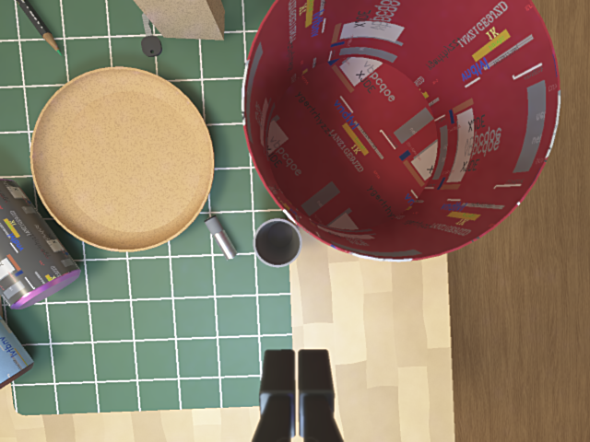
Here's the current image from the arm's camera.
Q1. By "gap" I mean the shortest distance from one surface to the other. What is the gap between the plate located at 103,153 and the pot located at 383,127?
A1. 5 cm

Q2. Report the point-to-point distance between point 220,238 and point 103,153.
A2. 16 cm

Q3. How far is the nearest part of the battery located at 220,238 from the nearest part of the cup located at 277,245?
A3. 3 cm

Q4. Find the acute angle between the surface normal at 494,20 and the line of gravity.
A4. 90°

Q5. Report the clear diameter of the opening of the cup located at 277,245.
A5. 4 cm

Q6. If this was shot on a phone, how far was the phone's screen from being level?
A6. 5°

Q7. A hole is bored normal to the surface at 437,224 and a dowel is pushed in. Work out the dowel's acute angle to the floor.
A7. 1°

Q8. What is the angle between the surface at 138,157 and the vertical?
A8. 90°

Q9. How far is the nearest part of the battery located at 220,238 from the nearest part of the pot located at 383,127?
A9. 7 cm

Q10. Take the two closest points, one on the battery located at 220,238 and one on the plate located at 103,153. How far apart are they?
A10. 1 cm

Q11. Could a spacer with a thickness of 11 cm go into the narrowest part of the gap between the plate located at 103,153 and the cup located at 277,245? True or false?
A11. False

